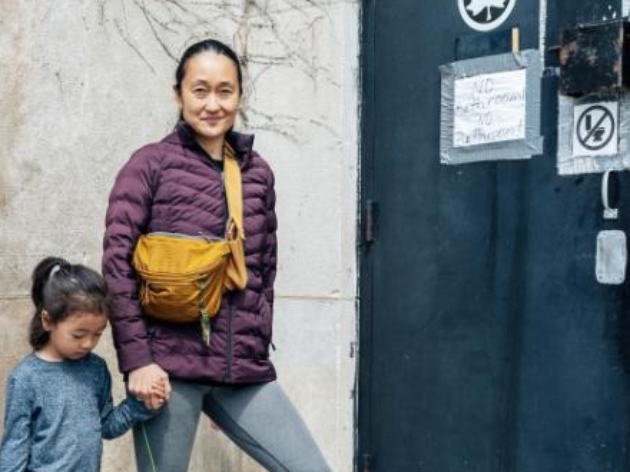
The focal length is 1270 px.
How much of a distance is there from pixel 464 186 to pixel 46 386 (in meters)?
1.70

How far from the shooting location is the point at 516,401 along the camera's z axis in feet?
14.5

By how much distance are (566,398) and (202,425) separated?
1535 millimetres

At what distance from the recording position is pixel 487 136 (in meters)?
4.52

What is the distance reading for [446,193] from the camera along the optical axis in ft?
15.2

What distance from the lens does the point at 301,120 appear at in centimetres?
499

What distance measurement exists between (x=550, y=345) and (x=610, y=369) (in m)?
0.24

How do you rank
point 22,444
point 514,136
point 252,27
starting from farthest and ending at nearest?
point 252,27 → point 514,136 → point 22,444

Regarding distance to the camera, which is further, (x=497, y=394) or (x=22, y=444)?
(x=497, y=394)

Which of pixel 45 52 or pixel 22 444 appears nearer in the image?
pixel 22 444

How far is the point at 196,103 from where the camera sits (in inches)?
156

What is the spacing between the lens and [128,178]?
153 inches

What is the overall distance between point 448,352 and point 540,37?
115 cm

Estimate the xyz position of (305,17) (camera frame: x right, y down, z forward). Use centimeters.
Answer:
(-4, -85, 501)

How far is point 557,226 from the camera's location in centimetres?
433

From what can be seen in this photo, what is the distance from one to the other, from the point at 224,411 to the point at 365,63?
159cm

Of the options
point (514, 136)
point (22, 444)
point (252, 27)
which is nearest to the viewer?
point (22, 444)

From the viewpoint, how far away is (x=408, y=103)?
4789mm

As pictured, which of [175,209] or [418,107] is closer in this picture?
[175,209]

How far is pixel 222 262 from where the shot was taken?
3.86m

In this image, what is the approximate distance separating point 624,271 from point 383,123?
1173mm

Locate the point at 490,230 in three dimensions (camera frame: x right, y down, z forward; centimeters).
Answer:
(61, -2, 451)

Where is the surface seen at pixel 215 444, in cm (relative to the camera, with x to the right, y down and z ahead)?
(-40, 84, 510)
